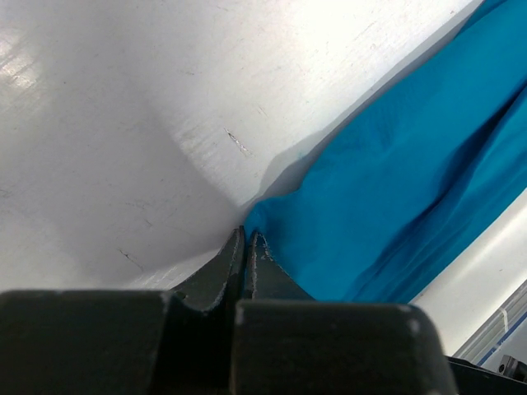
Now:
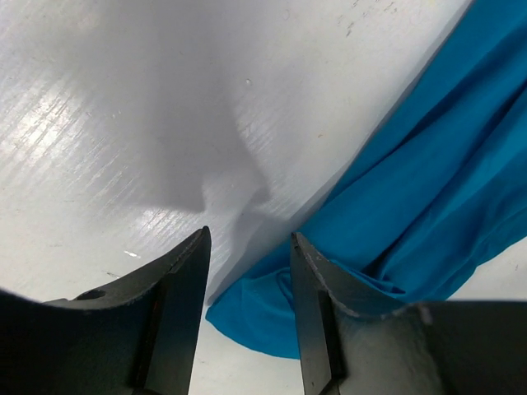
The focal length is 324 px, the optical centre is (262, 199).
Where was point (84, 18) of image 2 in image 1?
out of view
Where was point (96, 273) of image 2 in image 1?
[217, 131]
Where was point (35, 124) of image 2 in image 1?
out of view
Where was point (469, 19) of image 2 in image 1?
out of view
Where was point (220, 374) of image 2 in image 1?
hidden
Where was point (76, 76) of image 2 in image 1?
out of view
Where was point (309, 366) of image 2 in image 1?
on the gripper
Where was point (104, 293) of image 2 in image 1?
on the gripper
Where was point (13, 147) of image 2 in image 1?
out of view
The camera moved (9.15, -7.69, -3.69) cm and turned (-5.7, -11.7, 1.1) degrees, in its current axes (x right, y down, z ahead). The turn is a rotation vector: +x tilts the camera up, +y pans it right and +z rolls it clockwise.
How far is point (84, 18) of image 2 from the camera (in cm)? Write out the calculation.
In image 1: out of view, so can't triangulate
Depth by eye ≈ 11.1 cm
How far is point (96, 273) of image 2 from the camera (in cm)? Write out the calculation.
In image 1: (217, 131)
Lens distortion: small
Corrected for the turn = (217, 131) rotated by (5.7, 11.7, -1.1) degrees = (282, 97)
Parallax in x = 282 - 96 = 186 px
Pixels from centre = 282 - 262 = 20 px
Depth = (focal length × move right - pixels from centre × move ahead) / parallax = (324 × 9.15 - 20 × (-3.69)) / 186 = (2964.6 - (-73.8)) / 186 = 3038.4 / 186 = 16.3 cm
